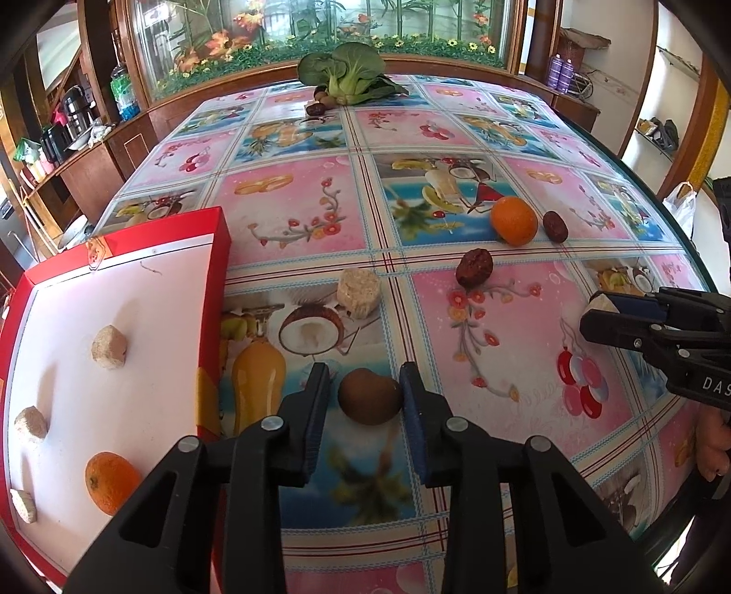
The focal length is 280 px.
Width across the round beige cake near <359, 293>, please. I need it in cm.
Around 2 cm
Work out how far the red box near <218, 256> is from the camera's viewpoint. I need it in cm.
Around 15 cm
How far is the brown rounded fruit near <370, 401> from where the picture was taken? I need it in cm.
Around 10 cm
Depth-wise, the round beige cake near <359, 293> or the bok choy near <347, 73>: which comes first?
The round beige cake
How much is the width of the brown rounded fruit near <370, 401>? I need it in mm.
Around 27 mm
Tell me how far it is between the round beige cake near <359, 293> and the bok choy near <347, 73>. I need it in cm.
Around 36 cm
